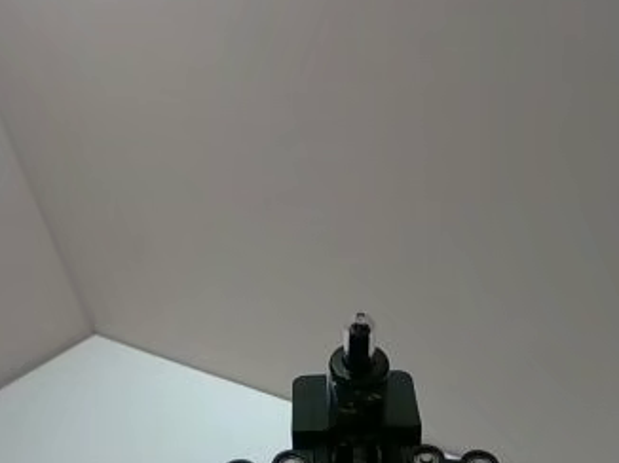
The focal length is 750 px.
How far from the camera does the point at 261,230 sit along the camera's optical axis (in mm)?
583

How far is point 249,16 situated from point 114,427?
0.375 metres

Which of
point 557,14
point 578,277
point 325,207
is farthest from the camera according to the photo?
point 325,207

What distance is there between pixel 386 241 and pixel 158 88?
232 millimetres

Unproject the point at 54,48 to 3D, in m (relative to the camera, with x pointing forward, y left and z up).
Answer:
(0.668, 0.229, 0.165)

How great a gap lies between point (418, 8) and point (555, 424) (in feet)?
0.858

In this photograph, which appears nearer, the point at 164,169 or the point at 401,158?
the point at 401,158

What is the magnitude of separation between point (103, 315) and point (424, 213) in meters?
0.526

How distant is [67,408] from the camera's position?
27.95 inches

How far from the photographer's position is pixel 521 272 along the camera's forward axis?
424 mm

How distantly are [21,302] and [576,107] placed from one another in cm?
67.1

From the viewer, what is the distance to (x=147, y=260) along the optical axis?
73.3cm

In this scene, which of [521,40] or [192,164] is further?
[192,164]

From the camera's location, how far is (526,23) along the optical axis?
1.158 feet

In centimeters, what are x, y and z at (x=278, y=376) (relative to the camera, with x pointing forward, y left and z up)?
(65.1, 2.6, -12.3)

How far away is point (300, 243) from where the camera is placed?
21.88 inches

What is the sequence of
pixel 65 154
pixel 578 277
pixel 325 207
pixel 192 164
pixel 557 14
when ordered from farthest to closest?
pixel 65 154, pixel 192 164, pixel 325 207, pixel 578 277, pixel 557 14

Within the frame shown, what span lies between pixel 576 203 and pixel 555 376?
11.6 cm

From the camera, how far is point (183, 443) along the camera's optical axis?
0.608 metres

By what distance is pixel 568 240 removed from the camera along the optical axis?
39.1 cm

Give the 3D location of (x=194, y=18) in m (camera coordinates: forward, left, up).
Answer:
(0.523, 0.081, 0.152)

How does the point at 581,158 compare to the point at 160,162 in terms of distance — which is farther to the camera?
the point at 160,162

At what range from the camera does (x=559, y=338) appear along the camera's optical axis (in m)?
0.426
